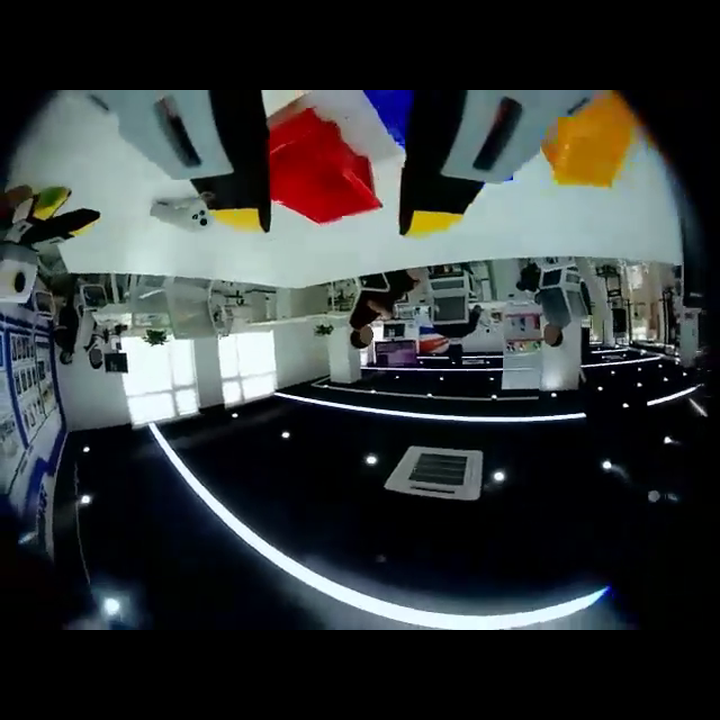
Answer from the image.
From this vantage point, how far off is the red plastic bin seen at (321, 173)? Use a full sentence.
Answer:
The depth of the red plastic bin seen at (321, 173) is 30.5cm.
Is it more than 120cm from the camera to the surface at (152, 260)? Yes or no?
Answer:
no
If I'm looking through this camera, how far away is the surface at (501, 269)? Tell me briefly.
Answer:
The surface at (501, 269) sits 238.3cm from the camera.
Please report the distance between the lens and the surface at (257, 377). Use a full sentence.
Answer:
The photo places the surface at (257, 377) at a depth of 517.7cm.
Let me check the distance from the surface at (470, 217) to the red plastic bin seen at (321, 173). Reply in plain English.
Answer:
Straight-line distance, the surface at (470, 217) to the red plastic bin seen at (321, 173): 37.0cm.
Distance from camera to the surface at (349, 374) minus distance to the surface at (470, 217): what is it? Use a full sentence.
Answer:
Taking the surface at (470, 217) as the reference, the surface at (349, 374) is farther away by 527.5cm.
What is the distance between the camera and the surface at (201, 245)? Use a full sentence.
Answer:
Relative to the camera, the surface at (201, 245) sits at a depth of 53.3cm.
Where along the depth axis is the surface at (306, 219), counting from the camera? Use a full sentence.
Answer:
The distance from the camera to the surface at (306, 219) is 48.8cm.
